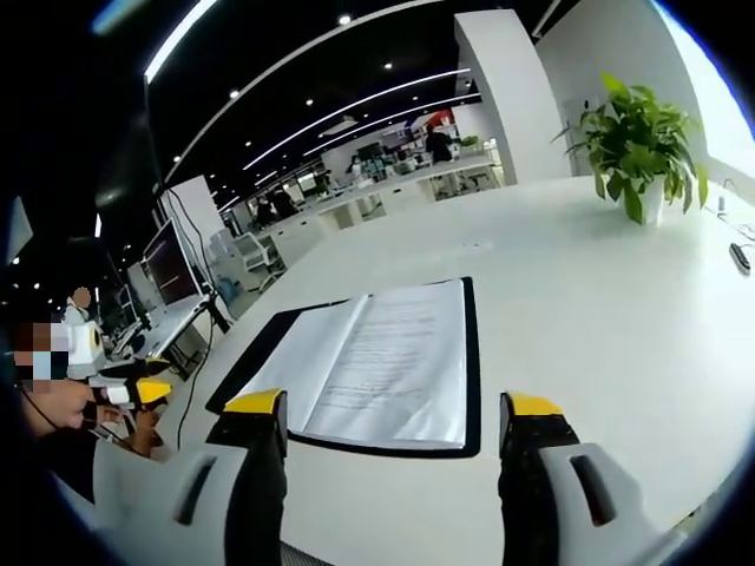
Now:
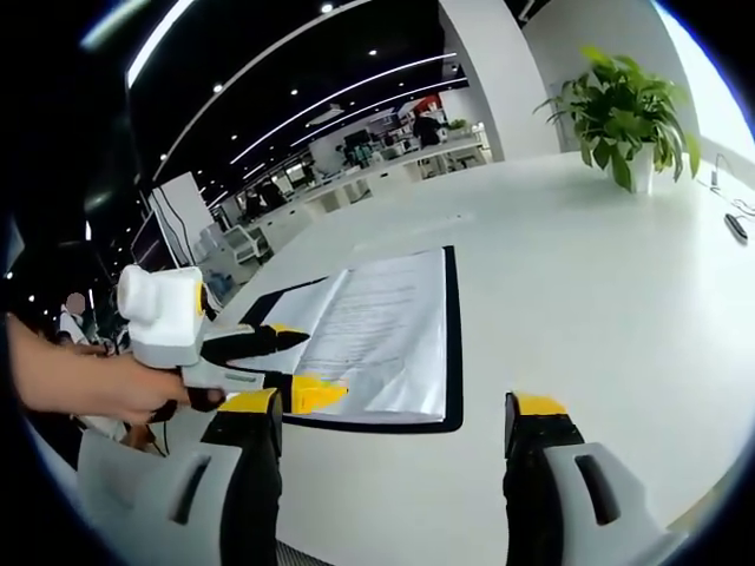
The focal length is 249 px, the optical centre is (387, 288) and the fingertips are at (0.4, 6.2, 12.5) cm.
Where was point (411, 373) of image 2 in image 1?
[435, 404]
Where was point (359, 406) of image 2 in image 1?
[387, 434]
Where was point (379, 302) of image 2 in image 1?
[401, 332]
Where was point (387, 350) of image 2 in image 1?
[412, 382]
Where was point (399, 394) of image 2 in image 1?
[425, 424]
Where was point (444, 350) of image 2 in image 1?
[464, 382]
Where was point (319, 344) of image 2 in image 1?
[342, 372]
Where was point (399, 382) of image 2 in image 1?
[425, 413]
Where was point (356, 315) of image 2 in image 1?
[379, 344]
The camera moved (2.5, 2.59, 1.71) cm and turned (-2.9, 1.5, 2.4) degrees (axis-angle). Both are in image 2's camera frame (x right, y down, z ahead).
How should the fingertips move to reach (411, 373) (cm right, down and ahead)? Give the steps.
In image 1: (435, 404)
Lens distortion: too large to triangulate
Depth ≈ 21.6 cm
Right of the camera ≈ 2.2 cm
Down from the camera ≈ 7.7 cm
From the fingertips = (right, down, depth) − fingertips = (2.2, 7.7, 21.6) − (0.4, 6.2, 12.5) = (1.8, 1.5, 9.1) cm
Between the fingers? no
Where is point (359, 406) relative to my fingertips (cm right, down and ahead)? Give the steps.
In image 1: (387, 434)
Lens distortion: too large to triangulate
Depth ≈ 20.8 cm
Right of the camera ≈ -2.6 cm
Down from the camera ≈ 10.8 cm
From the fingertips = (right, down, depth) − fingertips = (-2.6, 10.8, 20.8) − (0.4, 6.2, 12.5) = (-3.0, 4.6, 8.3) cm
Between the fingers? no
